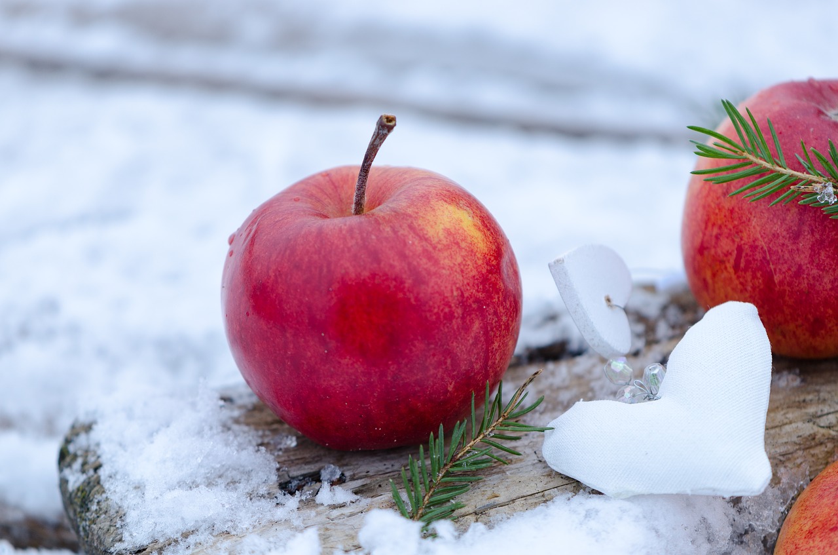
Can the hand, opened 10 cm, get around the red apple near x=372, y=305? (Y/N)
Y
longest dimension the apple stem near x=368, y=159
(Unit: centimeters)
Estimated 2.7 cm.
